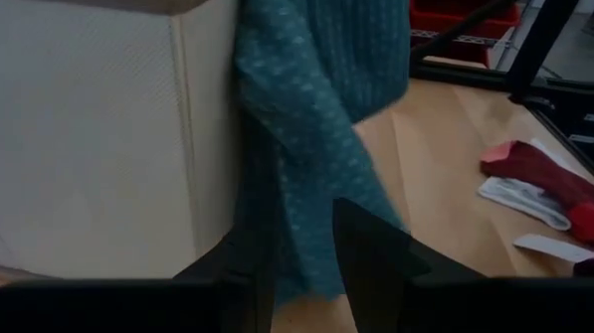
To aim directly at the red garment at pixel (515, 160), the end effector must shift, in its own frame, down.
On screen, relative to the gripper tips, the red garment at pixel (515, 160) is higher.
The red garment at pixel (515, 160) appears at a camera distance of 374 mm.
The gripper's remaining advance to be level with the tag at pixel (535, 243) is 155 mm.
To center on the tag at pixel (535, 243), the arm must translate right.
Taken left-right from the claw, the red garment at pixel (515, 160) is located 268 mm right.
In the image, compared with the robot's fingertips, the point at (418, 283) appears lower.
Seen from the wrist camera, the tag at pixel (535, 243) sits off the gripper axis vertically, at 119 mm down.
